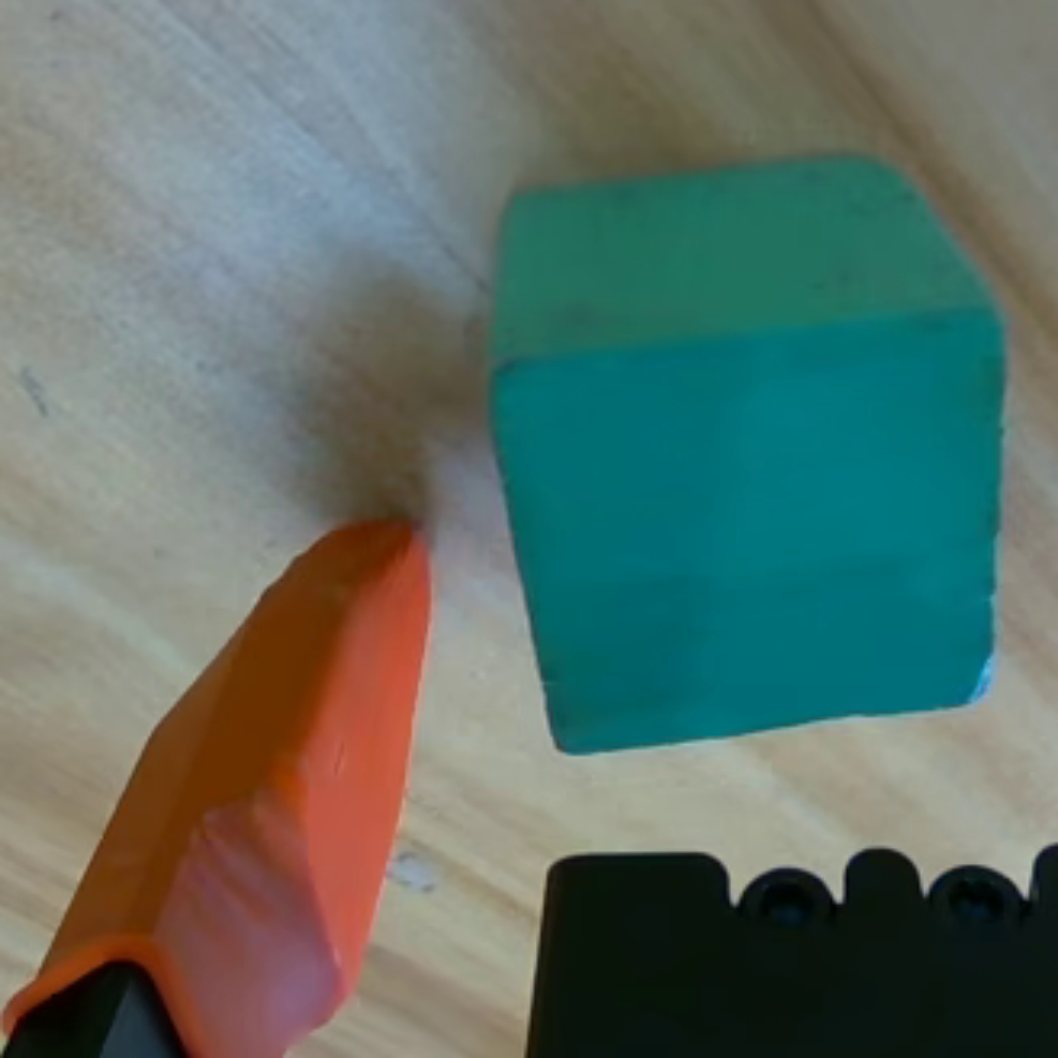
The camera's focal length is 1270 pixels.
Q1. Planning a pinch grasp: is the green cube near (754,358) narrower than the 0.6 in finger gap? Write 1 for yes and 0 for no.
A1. 0

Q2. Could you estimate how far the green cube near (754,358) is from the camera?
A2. 3.8 in.

